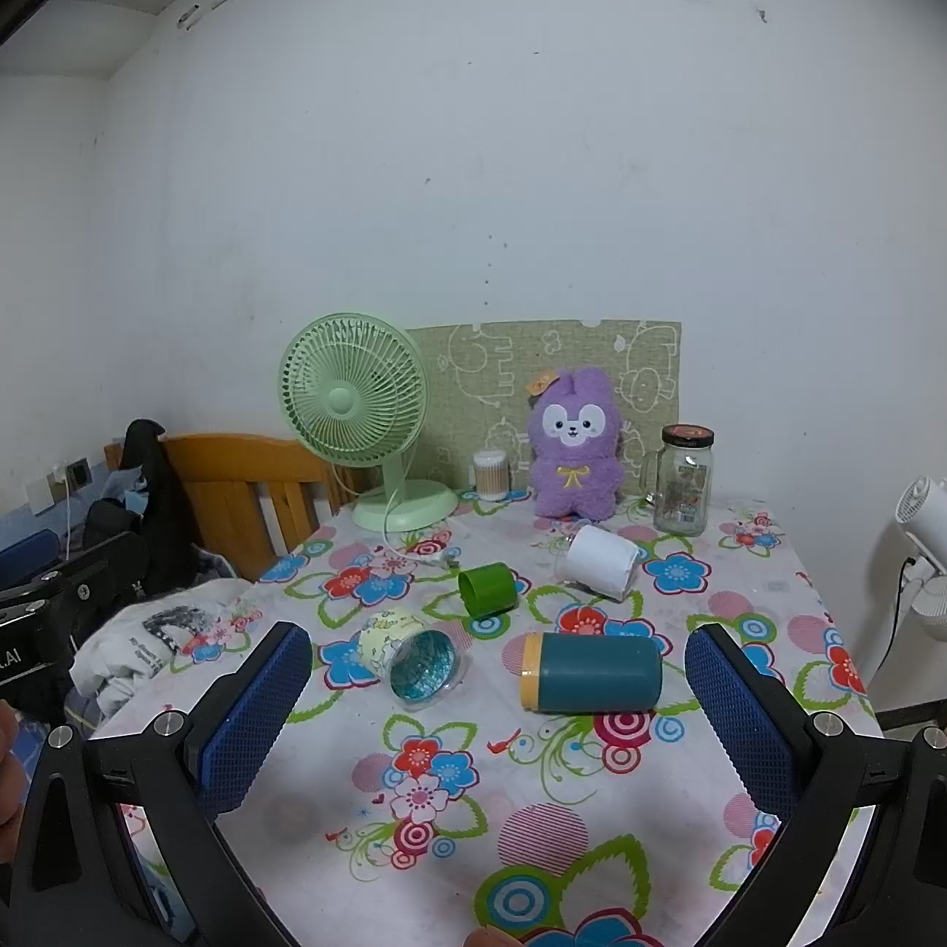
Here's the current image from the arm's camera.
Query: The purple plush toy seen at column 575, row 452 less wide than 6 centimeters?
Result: no
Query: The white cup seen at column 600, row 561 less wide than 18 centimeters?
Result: yes
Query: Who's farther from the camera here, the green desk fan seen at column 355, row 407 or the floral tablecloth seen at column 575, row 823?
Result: the green desk fan
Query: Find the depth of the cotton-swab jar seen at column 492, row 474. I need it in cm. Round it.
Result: 73 centimeters
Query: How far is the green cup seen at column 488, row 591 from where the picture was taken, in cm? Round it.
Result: 45 centimeters
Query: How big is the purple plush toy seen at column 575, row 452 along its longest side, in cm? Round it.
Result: 22 centimeters
